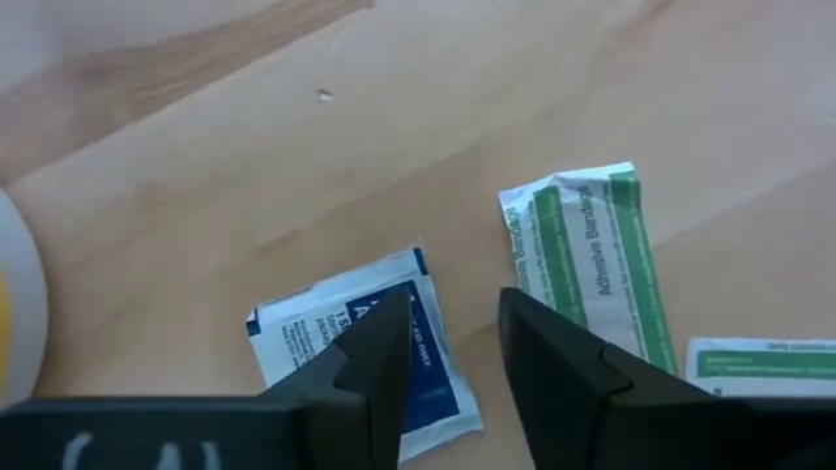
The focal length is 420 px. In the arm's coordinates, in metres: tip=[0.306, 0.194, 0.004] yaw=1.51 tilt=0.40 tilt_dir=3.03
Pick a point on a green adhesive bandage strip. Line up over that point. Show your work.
Green adhesive bandage strip: at (583, 261)
Where the gripper would land: (460, 312)
Offset right in the image ≈ 0.032 m
Offset up in the image ≈ 0.013 m
Image right, in the arm's axes = (cos(yaw), sin(yaw)) = (cos(1.51), sin(1.51)) = (0.061, 0.998)
Image up, in the arm's axes = (-sin(yaw), cos(yaw)) = (-0.998, 0.061)
Move = offset right · image right + offset up · image up = 0.032 · (0.061, 0.998) + 0.013 · (-0.998, 0.061) = (-0.011, 0.033) m
Target = tip + move = (0.306, 0.194) + (-0.011, 0.033) = (0.295, 0.227) m
Distance to move = √((-0.011)² + 0.033²) = 0.035 m
Already lined up (within 0.02 m)? 0.035 ≥ 0.02, so no
